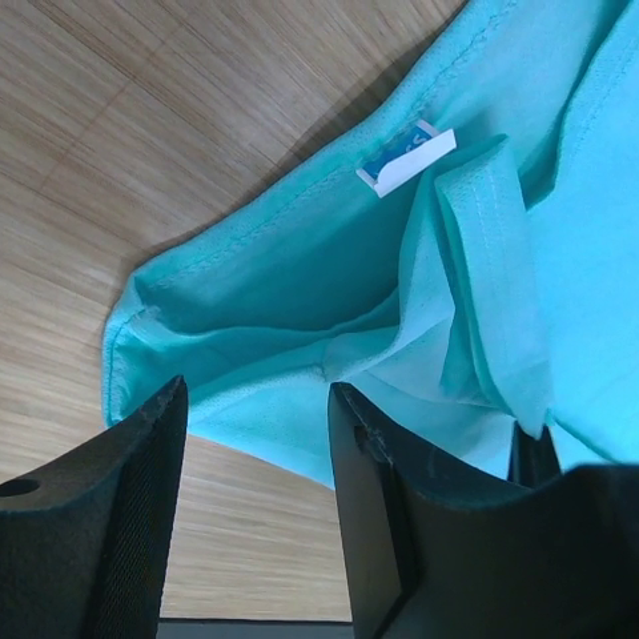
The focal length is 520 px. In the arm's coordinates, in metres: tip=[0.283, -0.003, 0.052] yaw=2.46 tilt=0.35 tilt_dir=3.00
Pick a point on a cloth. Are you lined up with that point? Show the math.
Cloth: pixel (518, 285)
Where the gripper would land: (226, 302)
Offset right in the image: about 0.107 m
Offset up in the image: about -0.003 m
Image right, in the arm's axes = (cos(yaw), sin(yaw)) = (cos(2.46), sin(2.46)) = (-0.777, 0.630)
Image up, in the arm's axes = (-sin(yaw), cos(yaw)) = (-0.630, -0.777)
Move = offset right * image right + offset up * image up = 0.107 * (-0.777, 0.630) + (-0.003) * (-0.630, -0.777) = (-0.081, 0.070) m
New position = tip + move = (0.283, -0.003) + (-0.081, 0.070) = (0.202, 0.067) m
Length of the move = sqrt((-0.081)^2 + 0.070^2) = 0.107 m
Lined up (within 0.02 m)? 0.107 >= 0.02, so no
